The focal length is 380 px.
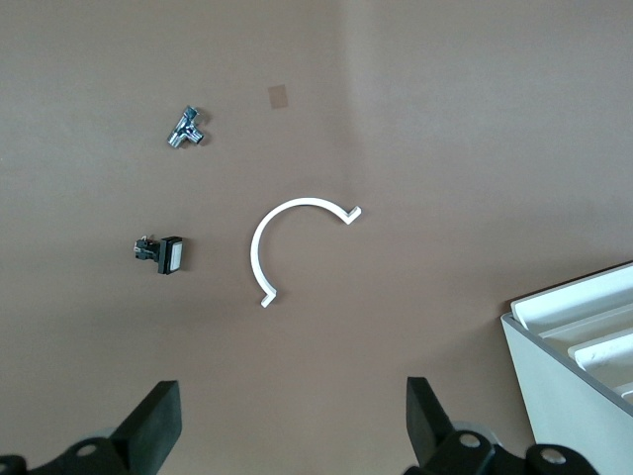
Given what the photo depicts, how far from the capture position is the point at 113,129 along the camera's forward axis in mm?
528

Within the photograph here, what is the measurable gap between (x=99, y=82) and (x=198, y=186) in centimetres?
18.9

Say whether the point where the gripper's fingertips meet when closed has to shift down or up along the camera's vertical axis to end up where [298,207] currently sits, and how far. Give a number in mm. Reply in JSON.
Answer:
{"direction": "up", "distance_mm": 112}

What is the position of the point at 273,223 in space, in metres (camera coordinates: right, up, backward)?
(-0.067, 0.027, -0.558)

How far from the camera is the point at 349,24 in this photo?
512 millimetres

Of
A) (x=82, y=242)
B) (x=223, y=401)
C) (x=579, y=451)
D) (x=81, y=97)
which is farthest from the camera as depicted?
(x=223, y=401)

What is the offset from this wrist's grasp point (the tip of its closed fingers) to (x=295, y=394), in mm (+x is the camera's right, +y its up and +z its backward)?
(-28, -180, -444)

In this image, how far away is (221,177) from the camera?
544 millimetres

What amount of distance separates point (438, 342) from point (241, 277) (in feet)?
1.055

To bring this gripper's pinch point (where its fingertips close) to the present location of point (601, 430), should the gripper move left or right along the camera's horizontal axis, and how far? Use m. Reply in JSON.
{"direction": "right", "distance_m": 0.312}

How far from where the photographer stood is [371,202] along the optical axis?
1.826ft

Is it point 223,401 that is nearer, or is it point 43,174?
point 43,174

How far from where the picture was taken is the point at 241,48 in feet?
1.687

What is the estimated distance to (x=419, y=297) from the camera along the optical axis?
1.920 feet

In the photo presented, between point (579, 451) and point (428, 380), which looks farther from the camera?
point (428, 380)

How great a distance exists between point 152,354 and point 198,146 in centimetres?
32.4

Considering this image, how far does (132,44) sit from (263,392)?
0.538 m

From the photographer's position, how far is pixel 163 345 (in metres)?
0.587

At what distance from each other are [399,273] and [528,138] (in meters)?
0.269

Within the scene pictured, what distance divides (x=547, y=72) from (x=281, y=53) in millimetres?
371

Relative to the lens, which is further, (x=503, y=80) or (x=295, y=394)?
(x=295, y=394)

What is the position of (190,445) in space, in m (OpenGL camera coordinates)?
(-0.210, -0.331, -0.618)

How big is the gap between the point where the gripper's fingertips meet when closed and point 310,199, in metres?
0.402

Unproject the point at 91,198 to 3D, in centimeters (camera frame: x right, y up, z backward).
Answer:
(-32.6, 6.2, -54.4)

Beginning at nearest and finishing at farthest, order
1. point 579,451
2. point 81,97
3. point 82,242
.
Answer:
point 579,451 < point 81,97 < point 82,242

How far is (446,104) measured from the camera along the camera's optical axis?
53.4 centimetres

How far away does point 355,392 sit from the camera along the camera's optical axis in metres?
0.611
